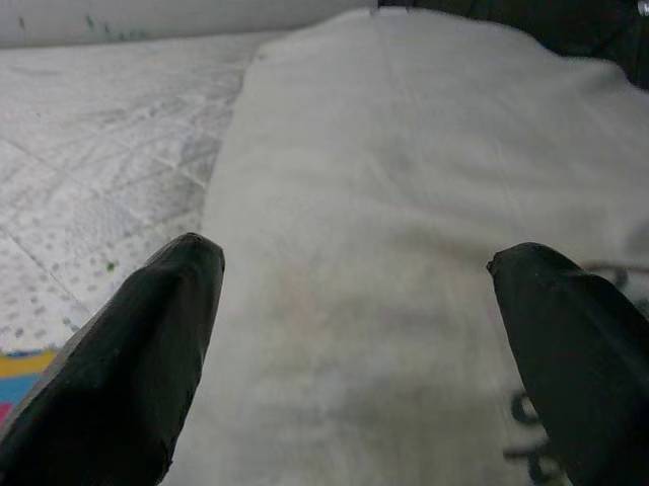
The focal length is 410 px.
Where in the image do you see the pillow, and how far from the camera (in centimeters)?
(385, 151), 19.3 centimeters

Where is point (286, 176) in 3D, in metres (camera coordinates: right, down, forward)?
(-0.020, -0.031, 0.208)

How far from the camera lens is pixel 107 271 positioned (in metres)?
0.38

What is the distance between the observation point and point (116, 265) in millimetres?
383

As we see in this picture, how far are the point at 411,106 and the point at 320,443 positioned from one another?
166 mm

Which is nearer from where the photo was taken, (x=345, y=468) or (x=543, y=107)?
(x=345, y=468)

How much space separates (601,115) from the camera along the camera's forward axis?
0.658 feet

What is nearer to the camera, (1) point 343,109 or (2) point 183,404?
(2) point 183,404

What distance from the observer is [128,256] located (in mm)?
395

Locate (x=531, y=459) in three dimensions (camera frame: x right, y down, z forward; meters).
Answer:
(0.066, 0.071, 0.133)

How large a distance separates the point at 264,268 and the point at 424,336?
7.1 cm

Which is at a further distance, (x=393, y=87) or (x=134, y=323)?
(x=393, y=87)

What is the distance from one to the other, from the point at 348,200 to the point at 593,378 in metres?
0.12

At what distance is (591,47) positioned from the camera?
0.41 m

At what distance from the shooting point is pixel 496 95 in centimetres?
21.8

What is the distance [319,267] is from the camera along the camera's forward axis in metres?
0.16

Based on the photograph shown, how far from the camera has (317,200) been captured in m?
0.18

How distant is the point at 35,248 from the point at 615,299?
0.48 metres
